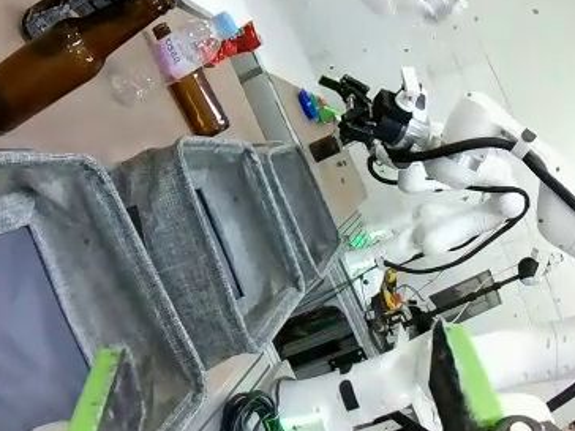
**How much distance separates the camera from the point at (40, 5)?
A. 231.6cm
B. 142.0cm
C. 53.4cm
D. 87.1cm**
C.

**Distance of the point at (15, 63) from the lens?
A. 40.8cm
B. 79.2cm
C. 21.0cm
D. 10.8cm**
A.

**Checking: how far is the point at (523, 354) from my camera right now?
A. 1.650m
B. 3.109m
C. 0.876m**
C.

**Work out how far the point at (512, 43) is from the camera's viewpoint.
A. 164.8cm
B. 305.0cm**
B.

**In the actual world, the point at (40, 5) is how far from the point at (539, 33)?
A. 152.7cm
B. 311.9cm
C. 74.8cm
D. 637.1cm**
B.

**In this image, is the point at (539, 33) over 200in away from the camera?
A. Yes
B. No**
B.

